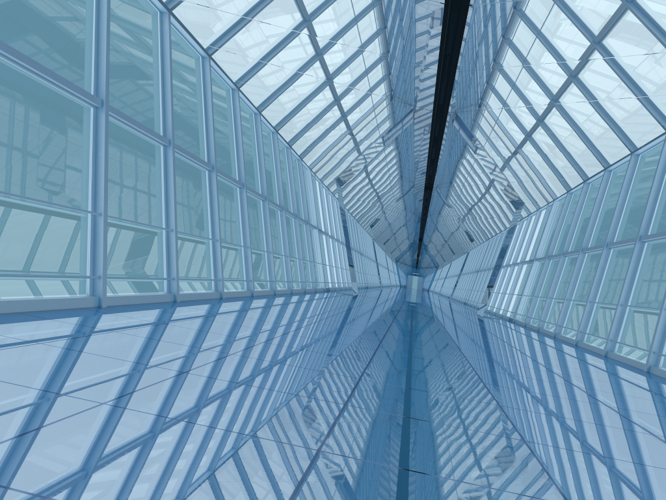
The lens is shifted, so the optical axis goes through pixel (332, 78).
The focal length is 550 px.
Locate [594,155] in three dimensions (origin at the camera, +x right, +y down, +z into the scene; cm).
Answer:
(639, 189, 1344)

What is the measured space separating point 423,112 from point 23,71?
42856 millimetres

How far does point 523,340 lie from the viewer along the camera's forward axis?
1090cm

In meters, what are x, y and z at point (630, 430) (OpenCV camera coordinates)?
(2.04, 2.42, 3.78)

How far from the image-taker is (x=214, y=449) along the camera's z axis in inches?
84.8

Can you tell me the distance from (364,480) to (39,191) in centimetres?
4195

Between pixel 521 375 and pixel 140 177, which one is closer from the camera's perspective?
pixel 521 375

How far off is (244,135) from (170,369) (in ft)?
97.2

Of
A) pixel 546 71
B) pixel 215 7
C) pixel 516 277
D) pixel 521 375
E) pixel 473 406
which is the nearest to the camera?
pixel 473 406

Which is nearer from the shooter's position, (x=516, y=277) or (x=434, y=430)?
(x=434, y=430)

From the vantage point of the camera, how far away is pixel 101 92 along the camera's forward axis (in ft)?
22.3

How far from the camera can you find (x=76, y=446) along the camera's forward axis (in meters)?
1.96

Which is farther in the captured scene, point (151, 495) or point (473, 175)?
point (473, 175)

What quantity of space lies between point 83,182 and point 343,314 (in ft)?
103

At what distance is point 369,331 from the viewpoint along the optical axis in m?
7.91

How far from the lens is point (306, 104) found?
12.3m

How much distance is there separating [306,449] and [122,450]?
761 millimetres

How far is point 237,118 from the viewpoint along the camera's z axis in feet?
42.3

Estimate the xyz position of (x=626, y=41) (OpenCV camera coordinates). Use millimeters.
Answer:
(3697, -457, 6947)

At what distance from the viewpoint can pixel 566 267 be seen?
28.3m

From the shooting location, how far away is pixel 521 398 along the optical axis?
4.35 m

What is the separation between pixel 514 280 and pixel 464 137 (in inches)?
469

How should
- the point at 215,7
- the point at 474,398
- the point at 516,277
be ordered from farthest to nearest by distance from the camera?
the point at 516,277
the point at 215,7
the point at 474,398
